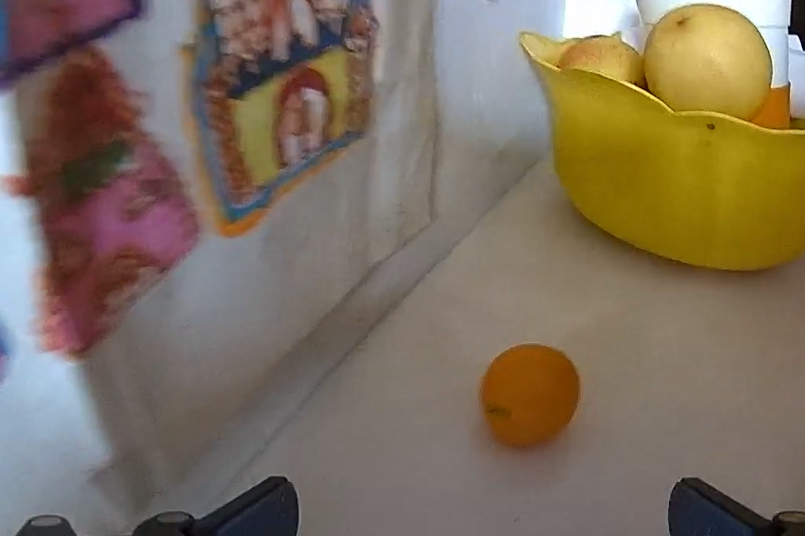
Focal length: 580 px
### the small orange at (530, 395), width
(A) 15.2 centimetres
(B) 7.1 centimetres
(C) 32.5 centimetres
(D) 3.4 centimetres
D

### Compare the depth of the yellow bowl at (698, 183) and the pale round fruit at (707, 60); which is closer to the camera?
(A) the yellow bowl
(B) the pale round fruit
B

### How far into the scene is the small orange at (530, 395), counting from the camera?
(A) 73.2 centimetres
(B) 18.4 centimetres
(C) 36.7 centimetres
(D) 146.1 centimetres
B

